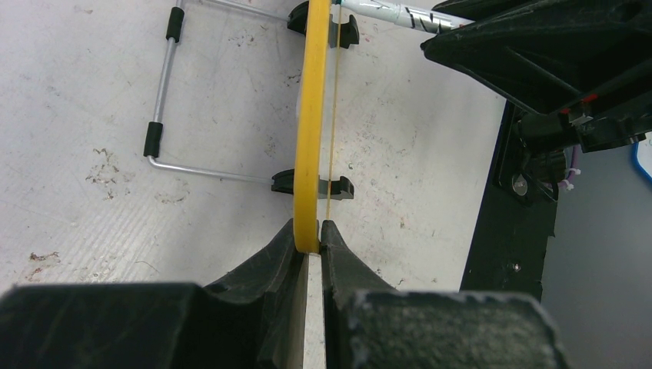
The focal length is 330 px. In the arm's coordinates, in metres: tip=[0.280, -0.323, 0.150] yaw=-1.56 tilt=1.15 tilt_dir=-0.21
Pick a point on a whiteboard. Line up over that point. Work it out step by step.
Whiteboard: at (312, 115)
Where the gripper would land: (243, 241)
Gap right in the picture ≈ -0.031 m, after correcting for the viewing angle (in raw pixels, the point is right of the landing spot)
Gap up in the picture ≈ 0.018 m
Picture right, in the arm's axes = (cos(yaw), sin(yaw)) = (cos(-1.56), sin(-1.56)) = (0.011, -1.000)
Picture up, in the arm's axes = (-sin(yaw), cos(yaw)) = (1.000, 0.011)
Move = gap right · picture right + gap up · picture up = -0.031 · (0.011, -1.000) + 0.018 · (1.000, 0.011) = (0.018, 0.031) m
Target = tip + move = (0.280, -0.323) + (0.018, 0.031) = (0.298, -0.292) m
Length of the move = √(0.018² + 0.031²) = 0.036 m
Lined up before moving (within 0.02 m)? 0.036 ≥ 0.02, so no
